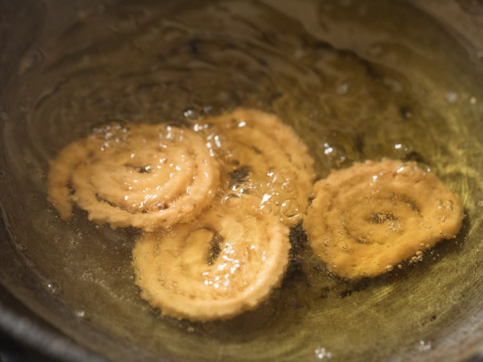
Camera distance of the spiral snack seen at (135, 177)? I need it in meters. Answer: 0.275 m
How long is the spiral snack seen at (135, 177) in actual size? I need it in meters. Answer: 0.073 m
